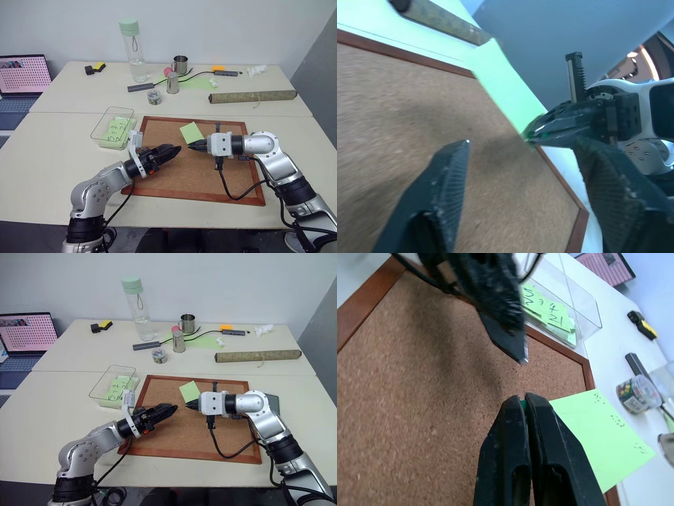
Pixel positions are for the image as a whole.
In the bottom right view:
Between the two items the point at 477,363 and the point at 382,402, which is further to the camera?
the point at 477,363

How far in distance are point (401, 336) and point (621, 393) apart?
33.2 cm

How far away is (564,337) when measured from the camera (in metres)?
0.320

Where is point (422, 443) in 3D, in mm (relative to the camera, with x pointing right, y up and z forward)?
(-55, -43, 139)

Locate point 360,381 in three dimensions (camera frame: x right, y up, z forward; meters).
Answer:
(-0.097, -0.001, 0.138)

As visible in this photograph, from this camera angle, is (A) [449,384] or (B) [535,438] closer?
(B) [535,438]

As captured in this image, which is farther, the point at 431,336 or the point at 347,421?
the point at 431,336

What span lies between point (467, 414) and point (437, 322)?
3.79 inches

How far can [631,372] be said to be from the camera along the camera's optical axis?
419mm

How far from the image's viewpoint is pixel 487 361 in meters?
0.210

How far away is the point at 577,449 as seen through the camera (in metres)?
0.065

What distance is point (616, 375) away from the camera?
0.379m

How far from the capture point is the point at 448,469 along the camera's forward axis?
0.140m

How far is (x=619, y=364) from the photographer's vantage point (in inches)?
16.14

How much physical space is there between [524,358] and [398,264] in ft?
0.562

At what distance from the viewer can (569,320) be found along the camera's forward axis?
304 mm

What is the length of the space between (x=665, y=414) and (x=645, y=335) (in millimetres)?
291

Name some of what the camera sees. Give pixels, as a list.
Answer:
- green note (600, 437)
